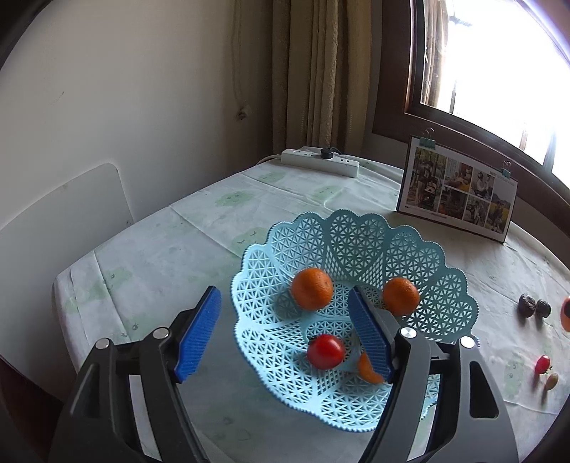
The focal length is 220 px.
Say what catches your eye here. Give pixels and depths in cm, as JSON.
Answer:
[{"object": "red tomato", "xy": [325, 351], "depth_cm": 14.2}, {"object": "pale blue lattice plastic basket", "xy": [360, 246], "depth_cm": 24.0}]

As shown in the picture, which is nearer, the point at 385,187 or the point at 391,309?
the point at 391,309

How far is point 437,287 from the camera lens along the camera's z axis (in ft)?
0.589

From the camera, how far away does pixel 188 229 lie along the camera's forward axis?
11.60 inches

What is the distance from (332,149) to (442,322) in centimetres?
49.4

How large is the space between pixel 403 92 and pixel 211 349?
2.956ft

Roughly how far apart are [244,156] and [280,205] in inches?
21.29

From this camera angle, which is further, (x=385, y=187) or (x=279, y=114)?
(x=279, y=114)

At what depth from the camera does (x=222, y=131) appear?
0.681 metres

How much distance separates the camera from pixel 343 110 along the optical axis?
0.673 m

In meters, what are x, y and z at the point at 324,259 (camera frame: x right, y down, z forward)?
(0.045, 0.028, 0.235)

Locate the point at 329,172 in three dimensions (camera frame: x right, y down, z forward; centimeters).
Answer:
(10.6, -14.0, 48.0)

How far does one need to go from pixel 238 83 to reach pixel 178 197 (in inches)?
17.73

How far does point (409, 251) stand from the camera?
0.216 metres

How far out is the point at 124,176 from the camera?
0.477m

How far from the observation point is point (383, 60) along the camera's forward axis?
1.833 ft

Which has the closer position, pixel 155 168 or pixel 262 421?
pixel 262 421

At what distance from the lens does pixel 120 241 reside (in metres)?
0.263
